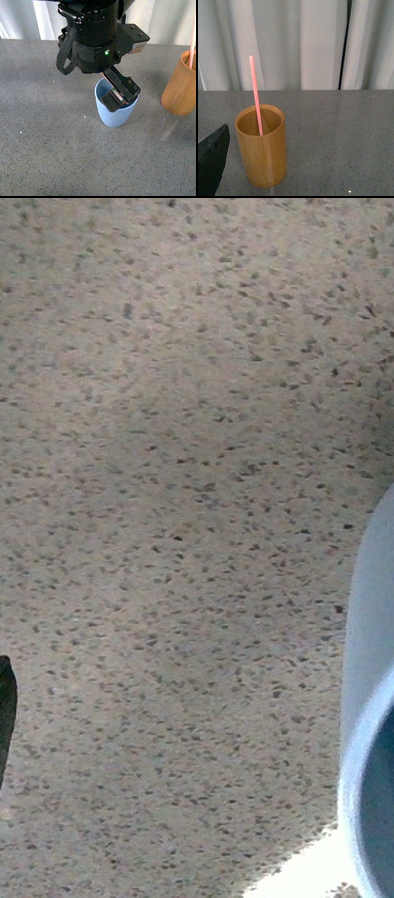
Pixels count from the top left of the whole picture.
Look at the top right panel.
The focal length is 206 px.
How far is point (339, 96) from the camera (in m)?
0.62
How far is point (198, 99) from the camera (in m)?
0.61
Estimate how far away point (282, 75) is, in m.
0.65
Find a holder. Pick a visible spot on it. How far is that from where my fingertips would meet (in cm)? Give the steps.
Where the fingertips would meet: at (308, 130), depth ≈ 10.0 cm
Holder: at (261, 149), depth ≈ 31.1 cm
Forward = object depth − fingertip depth = 31.1 − 10.0 = 21.1 cm
Right of the fingertips ≈ -5.5 cm
Down from the fingertips ≈ 7.6 cm
Distance = √(forward² + right² + down²) = √(21.1² + (-5.5)² + 7.6²) = 23.1 cm
